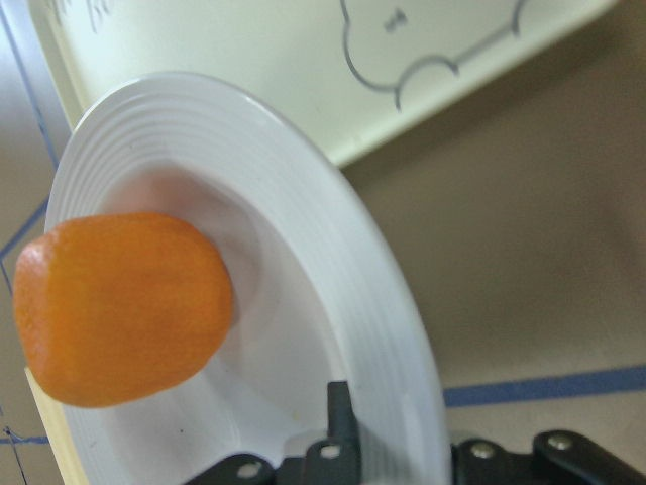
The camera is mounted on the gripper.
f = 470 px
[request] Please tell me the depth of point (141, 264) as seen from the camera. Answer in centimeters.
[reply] ~16.3 cm
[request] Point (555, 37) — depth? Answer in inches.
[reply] ~6.6 in
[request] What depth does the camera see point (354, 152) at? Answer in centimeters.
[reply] ~22.9 cm
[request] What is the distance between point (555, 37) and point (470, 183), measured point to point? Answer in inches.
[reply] ~2.4 in
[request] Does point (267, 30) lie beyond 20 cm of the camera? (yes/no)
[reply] yes
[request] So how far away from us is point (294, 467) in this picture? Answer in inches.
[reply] ~4.5 in
